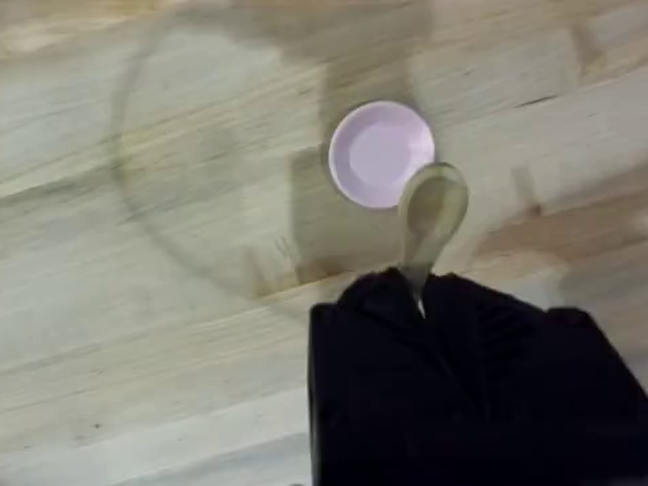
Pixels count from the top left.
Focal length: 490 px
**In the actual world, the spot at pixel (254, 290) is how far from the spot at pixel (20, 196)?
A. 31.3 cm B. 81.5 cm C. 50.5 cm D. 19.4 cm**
D

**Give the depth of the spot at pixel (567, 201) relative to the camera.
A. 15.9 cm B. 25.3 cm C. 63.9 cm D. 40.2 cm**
D

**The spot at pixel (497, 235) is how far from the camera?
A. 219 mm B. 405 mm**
B

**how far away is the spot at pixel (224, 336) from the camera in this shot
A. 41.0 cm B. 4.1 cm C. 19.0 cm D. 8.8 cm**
A

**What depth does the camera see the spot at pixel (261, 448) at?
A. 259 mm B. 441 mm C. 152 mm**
B

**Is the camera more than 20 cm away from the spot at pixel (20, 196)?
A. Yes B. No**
A

